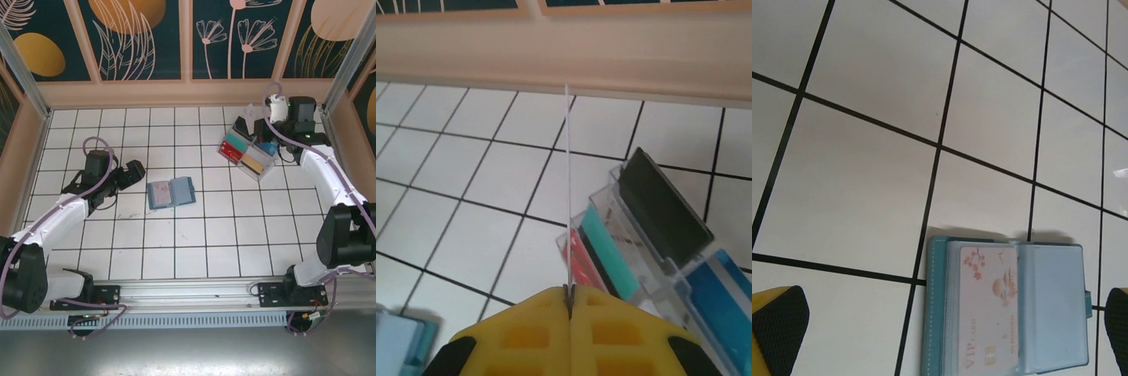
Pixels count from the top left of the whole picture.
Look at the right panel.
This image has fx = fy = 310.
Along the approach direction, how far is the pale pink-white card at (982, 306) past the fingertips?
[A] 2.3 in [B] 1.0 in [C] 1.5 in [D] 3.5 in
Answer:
D
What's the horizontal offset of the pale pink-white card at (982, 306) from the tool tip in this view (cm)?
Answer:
Right by 2.0 cm.
